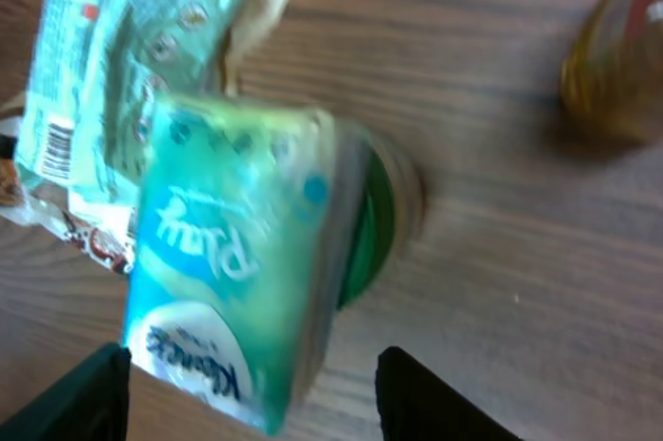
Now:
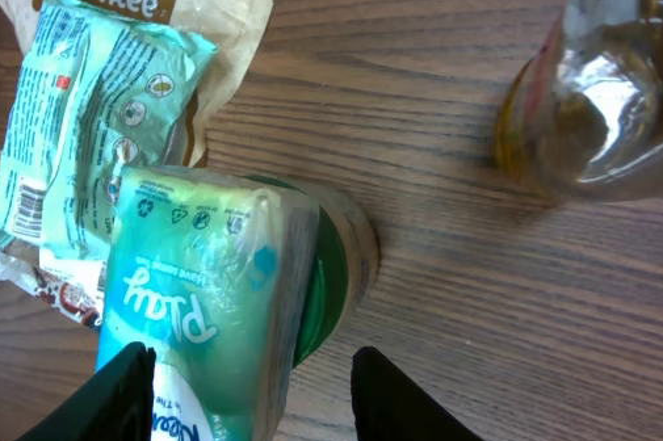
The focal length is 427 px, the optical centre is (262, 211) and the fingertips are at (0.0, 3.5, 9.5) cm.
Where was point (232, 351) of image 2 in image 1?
[275, 288]
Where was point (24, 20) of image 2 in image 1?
out of view
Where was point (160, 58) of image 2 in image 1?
out of view
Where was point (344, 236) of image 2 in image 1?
[392, 178]
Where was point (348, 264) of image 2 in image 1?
[395, 209]
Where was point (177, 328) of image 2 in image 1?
[215, 264]
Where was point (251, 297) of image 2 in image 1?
[297, 230]
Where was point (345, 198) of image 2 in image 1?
[390, 143]
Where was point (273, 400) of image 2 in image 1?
[318, 346]
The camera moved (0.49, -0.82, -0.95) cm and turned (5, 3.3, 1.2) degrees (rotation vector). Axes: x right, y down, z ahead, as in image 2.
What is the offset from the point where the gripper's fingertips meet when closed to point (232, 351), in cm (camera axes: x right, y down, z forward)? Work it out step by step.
Same point in image 1: (275, 288)
Lens distortion: small
With the camera's turn undone = (275, 288) rotated by (-5, -3.3, -1.2) degrees = (252, 327)
Disparity in y = 327 - 351 = -24 px
Pixels from centre = 327 - 211 = 116 px
Depth = (focal length × move down - pixels from centre × move ahead) / disparity = (427 × (-0.82) - 116 × (-0.95)) / (-24) = (-350.14 - (-110.2)) / (-24) = -239.94 / (-24) = 10.0 cm
Right of the camera = (x - centre x) × depth / focal length = (232 - 262) × 10.0 / 427 = -0.7 cm
Down from the camera = (y - centre y) × depth / focal length = (351 - 211) × 10.0 / 427 = 3.3 cm
Offset = (right, down, depth) - fingertips = (-0.7, 3.3, 10.0) - (0.0, 3.5, 9.5) = (-0.7, -0.2, 0.5) cm
Is that point where the fingertips would close? maybe
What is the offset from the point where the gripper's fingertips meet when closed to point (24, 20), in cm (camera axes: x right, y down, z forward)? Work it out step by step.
Same point in image 1: out of view, so can't triangulate
Depth ≈ 20.6 cm
Right of the camera = (x - centre x) × depth / focal length = (24 - 262) × 20.6 / 427 = -11.5 cm
Down from the camera = (y - centre y) × depth / focal length = (20 - 211) × 20.6 / 427 = -9.2 cm
Offset = (right, down, depth) - fingertips = (-11.5, -9.2, 20.6) - (0.0, 3.5, 9.5) = (-11.5, -12.7, 11.1) cm
Is that point where the fingertips would close? no
